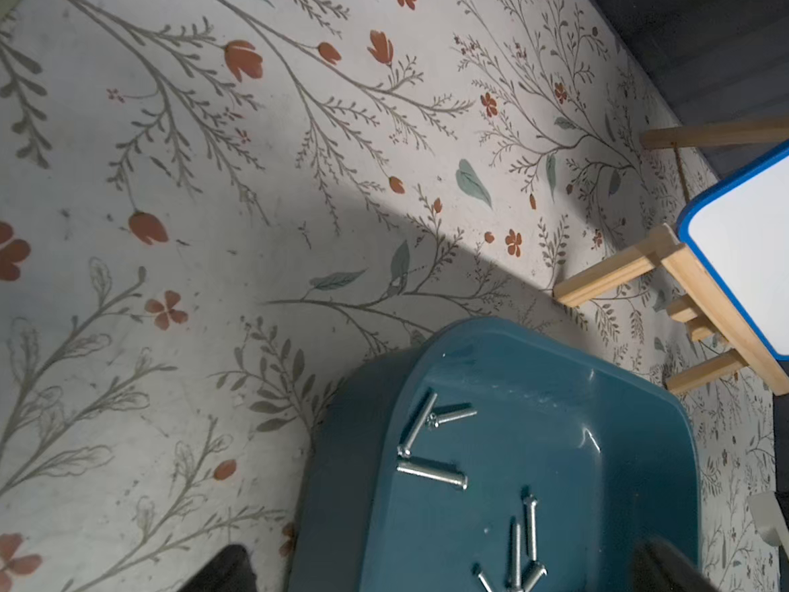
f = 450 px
- how far is the wooden easel away from the gripper tips
Answer in metres. Round it. Number only.
= 0.24
